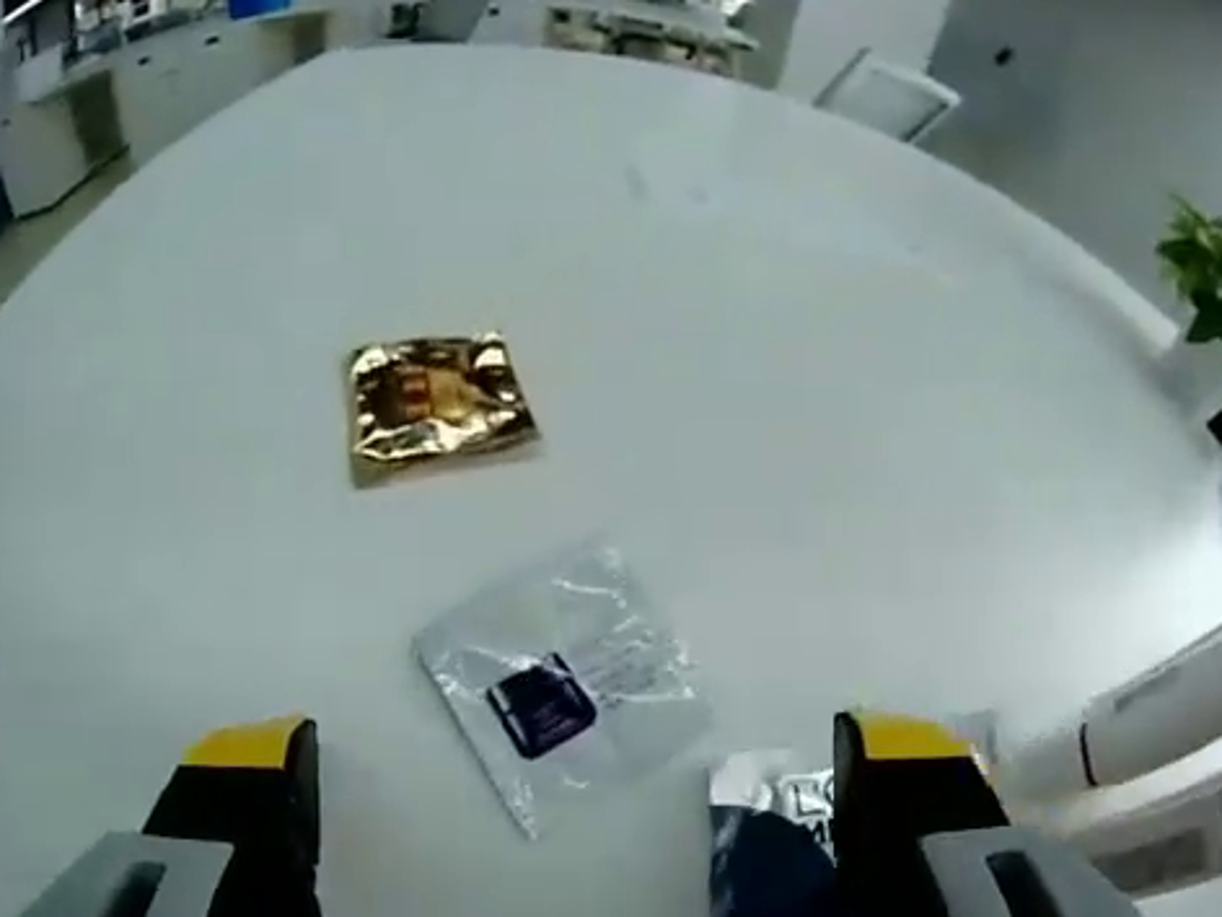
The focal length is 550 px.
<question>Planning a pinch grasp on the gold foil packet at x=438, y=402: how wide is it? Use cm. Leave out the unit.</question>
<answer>6</answer>
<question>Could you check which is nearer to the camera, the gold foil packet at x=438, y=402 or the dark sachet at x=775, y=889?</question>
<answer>dark sachet</answer>
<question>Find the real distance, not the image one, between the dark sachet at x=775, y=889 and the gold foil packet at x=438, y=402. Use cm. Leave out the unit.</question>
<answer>19</answer>
